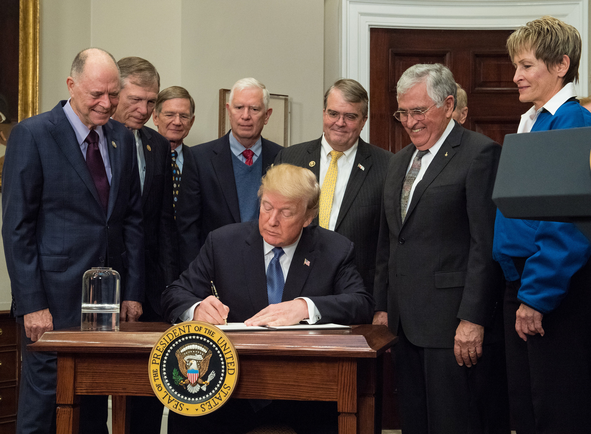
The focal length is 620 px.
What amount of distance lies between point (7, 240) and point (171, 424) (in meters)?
0.98

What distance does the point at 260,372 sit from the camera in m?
1.78

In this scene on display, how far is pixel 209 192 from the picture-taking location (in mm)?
3312

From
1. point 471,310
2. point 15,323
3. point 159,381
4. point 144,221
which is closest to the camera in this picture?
point 159,381

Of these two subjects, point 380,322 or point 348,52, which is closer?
point 380,322

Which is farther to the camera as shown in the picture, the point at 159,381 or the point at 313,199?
the point at 313,199

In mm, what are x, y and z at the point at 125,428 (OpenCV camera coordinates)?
(-602, 753, 2215)

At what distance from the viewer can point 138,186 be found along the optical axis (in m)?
2.93

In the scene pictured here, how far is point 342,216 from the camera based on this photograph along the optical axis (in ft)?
9.92

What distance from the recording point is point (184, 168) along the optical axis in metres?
3.41

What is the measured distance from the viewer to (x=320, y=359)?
176 centimetres

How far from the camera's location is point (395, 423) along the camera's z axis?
4504mm

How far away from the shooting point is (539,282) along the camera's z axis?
82.1 inches

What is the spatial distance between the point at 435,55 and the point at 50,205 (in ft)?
11.0

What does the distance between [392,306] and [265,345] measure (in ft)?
3.48

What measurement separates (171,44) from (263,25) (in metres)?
0.68

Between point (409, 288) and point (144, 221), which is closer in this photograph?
point (409, 288)

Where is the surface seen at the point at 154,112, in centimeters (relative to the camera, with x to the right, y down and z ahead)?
(-85, -63, 374)

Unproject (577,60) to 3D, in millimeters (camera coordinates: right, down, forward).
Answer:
(1043, -580, 2307)

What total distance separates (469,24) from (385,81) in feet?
2.56

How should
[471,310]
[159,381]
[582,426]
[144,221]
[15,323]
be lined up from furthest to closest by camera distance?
[15,323]
[144,221]
[471,310]
[582,426]
[159,381]

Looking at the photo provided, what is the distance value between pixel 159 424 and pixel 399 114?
1978mm

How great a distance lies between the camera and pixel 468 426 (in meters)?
2.43
